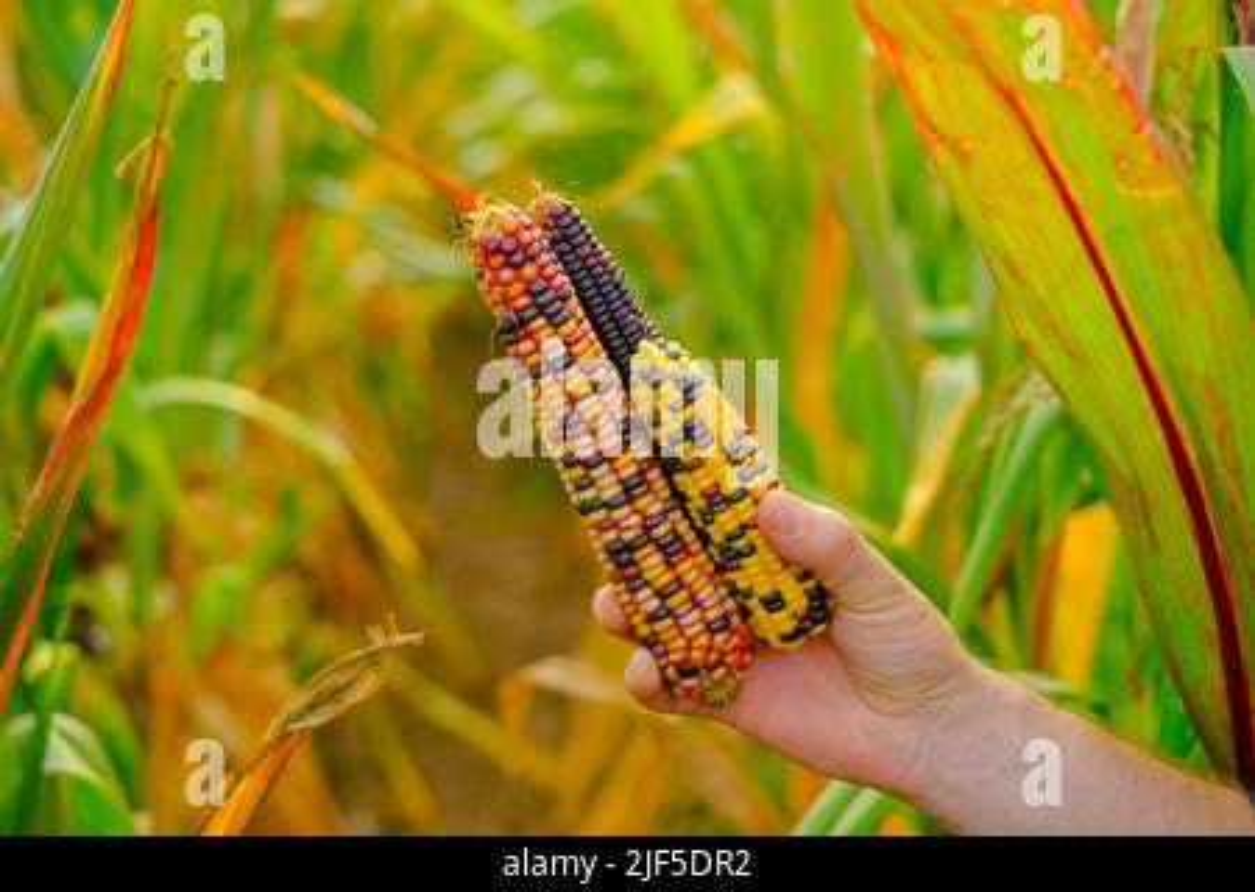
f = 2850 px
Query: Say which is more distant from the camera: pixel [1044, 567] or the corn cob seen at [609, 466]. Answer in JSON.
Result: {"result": "pixel [1044, 567]"}
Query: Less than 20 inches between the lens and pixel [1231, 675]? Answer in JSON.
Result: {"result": false}
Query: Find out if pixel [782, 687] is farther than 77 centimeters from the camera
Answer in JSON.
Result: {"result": true}
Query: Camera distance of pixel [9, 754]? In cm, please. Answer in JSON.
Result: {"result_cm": 119.2}
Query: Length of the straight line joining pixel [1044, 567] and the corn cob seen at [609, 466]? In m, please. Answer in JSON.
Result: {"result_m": 0.443}
